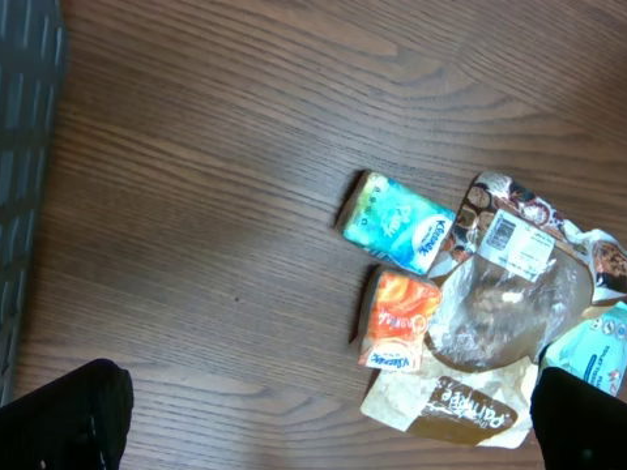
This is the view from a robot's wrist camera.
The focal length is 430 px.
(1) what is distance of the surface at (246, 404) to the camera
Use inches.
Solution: 13.6in
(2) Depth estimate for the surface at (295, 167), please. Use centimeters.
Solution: 31.6cm
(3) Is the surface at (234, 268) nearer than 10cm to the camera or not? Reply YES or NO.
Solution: NO
